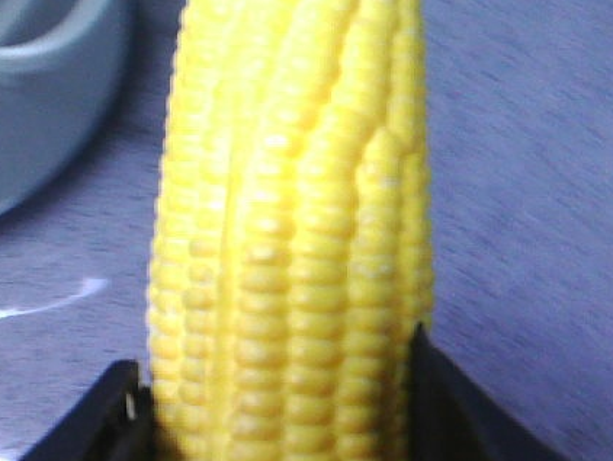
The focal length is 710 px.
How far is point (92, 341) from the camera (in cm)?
35.5
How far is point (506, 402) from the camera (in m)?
0.331
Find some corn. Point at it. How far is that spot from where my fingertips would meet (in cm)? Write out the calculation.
Where the fingertips would meet: at (282, 410), depth: about 11.7 cm
Corn: at (292, 278), depth: about 9.8 cm
Ahead = object depth - fingertip depth = 9.8 - 11.7 = -1.9 cm
Right of the fingertips: about 0.1 cm
Down from the fingertips: about -2.3 cm
Straight-line distance = sqrt(ahead^2 + right^2 + down^2) = sqrt((-1.9)^2 + 0.1^2 + (-2.3)^2) = 3.0 cm
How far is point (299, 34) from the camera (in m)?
0.102
